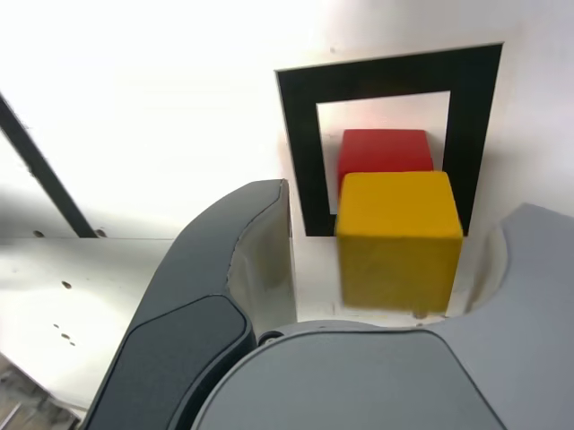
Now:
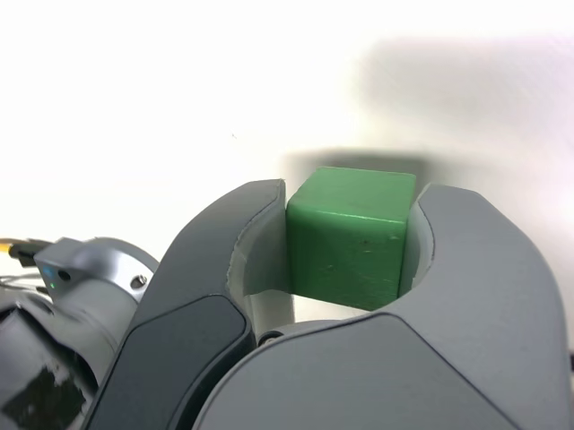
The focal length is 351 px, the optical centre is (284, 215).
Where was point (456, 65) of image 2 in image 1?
out of view
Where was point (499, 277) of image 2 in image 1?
out of view
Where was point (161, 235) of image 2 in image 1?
out of view
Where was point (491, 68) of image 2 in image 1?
out of view
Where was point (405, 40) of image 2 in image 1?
out of view
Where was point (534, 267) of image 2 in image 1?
moved
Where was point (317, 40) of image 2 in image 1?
out of view
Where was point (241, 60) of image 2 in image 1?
out of view
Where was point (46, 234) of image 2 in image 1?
out of view
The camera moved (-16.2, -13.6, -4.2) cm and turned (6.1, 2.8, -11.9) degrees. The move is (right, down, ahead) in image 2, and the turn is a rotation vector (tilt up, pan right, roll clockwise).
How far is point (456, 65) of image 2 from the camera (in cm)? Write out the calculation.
In image 1: out of view, so can't triangulate
Estimated depth ≈ 15.6 cm
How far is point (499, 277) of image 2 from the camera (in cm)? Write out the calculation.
In image 1: out of view, so can't triangulate
Estimated depth ≈ 6.7 cm
